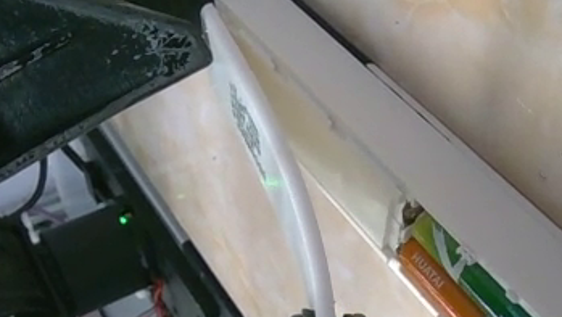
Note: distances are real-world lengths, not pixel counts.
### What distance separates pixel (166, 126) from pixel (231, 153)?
My estimate is 8.1cm.

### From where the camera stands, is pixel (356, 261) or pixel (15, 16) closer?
The closer one is pixel (15, 16).

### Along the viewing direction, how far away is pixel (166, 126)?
Pixel (166, 126) sits about 37.7cm away.

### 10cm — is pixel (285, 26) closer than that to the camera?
No.

